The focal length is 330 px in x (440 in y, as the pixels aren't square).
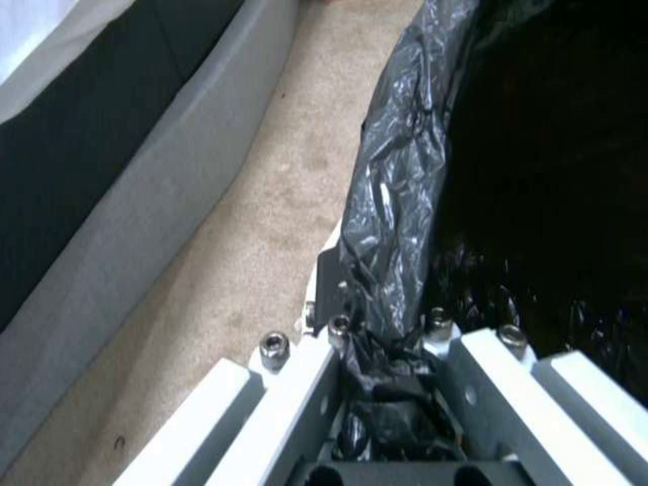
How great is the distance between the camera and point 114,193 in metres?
0.494

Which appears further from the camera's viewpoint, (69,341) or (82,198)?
(69,341)

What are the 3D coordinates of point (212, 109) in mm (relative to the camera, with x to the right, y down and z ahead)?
(-211, -200, 636)

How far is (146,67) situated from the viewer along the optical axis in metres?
0.499

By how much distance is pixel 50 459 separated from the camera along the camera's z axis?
50.3 centimetres

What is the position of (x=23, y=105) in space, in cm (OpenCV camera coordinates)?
(-31.3, -11.2, 34.3)

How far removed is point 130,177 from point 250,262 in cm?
22.5

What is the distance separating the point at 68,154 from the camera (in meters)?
0.408

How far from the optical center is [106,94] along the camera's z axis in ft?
1.442

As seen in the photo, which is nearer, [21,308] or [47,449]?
[21,308]

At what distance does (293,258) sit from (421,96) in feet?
1.688

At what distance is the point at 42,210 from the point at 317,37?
844 millimetres

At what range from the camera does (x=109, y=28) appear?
42.3 centimetres

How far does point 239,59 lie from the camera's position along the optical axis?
2.266 ft

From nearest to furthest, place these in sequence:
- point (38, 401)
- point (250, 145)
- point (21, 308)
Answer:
1. point (21, 308)
2. point (38, 401)
3. point (250, 145)

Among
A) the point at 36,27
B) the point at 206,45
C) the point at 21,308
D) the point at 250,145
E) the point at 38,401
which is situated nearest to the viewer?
the point at 36,27

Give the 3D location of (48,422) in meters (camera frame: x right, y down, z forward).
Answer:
(-0.441, 0.210, 0.530)

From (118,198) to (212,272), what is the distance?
18.9cm

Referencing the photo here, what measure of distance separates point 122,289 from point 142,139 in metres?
0.201

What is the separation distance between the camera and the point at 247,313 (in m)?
0.576

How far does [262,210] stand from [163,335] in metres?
0.257

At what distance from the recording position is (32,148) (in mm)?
366

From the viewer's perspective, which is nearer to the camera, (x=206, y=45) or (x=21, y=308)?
(x=21, y=308)
